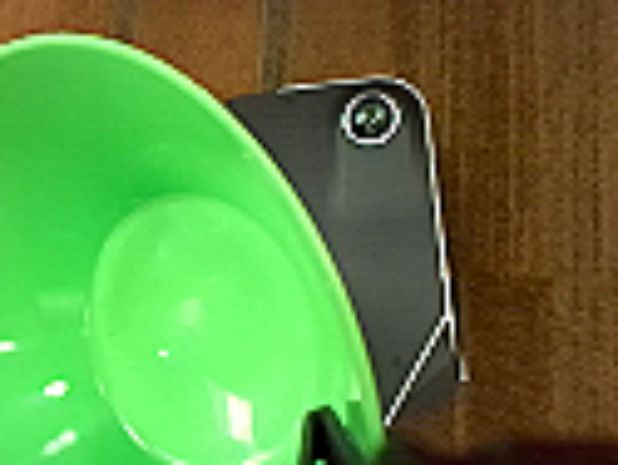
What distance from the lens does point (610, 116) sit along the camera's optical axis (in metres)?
0.682

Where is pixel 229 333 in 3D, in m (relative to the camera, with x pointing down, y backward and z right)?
(0.038, -0.164, -0.029)

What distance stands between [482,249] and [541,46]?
32.4 centimetres

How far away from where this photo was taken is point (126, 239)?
0.575 feet

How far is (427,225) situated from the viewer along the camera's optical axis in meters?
0.468

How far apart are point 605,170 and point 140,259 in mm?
706

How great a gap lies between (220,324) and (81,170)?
0.254 ft

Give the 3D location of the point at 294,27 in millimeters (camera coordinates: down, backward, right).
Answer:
(-368, -800, -28)

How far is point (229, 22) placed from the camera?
32.65 inches

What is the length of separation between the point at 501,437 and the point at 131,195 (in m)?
0.673

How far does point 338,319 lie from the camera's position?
11.8 cm

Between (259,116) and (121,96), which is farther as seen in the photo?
(259,116)

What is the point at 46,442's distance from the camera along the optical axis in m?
0.164

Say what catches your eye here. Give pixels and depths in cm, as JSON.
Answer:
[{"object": "bright green bowl", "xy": [106, 274], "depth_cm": 17.7}]

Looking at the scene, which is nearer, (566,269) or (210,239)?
(210,239)

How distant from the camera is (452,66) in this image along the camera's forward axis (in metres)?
0.731

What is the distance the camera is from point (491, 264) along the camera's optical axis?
0.684m

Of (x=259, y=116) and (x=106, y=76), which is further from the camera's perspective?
(x=259, y=116)
